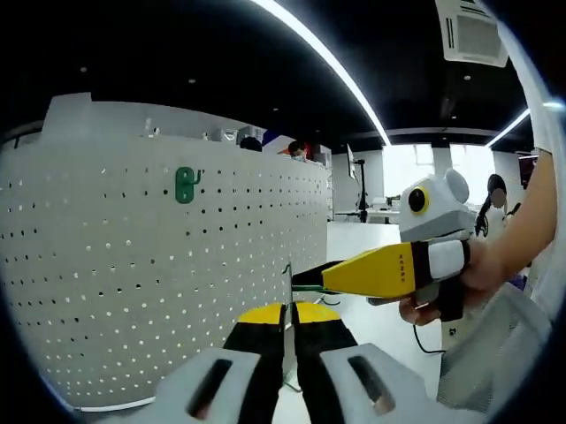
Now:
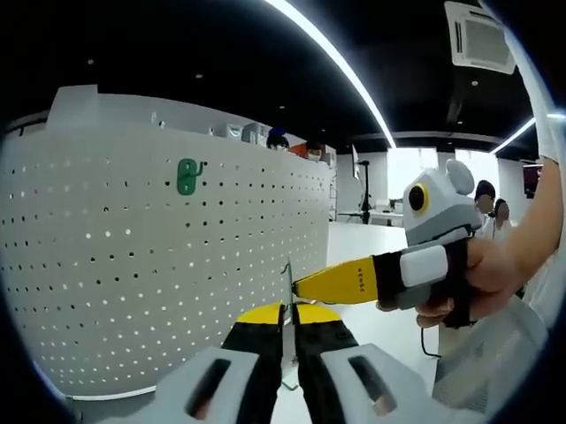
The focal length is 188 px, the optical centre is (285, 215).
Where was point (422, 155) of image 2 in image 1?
[417, 152]
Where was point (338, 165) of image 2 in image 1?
[333, 165]
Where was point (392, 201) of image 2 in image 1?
[389, 199]
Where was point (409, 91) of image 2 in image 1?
[402, 88]
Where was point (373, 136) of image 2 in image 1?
[368, 134]
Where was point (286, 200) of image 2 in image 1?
[284, 203]
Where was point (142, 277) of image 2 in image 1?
[145, 288]
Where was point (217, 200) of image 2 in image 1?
[216, 207]
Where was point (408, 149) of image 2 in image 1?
[403, 146]
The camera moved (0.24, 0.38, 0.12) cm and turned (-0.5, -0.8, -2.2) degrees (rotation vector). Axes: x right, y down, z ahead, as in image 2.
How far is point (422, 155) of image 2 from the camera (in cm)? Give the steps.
Same point in image 1: (417, 152)
Lens distortion: too large to triangulate
Estimated depth ≈ 408.9 cm
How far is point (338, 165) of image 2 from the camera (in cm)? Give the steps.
Same point in image 1: (333, 165)
Lens distortion: small
With the camera's turn undone = (333, 165) rotated by (0.5, 0.8, 2.2) degrees = (338, 165)
Disparity in x = 338 − 338 = 0 px, too small to triangulate
Estimated depth ≈ 538.0 cm
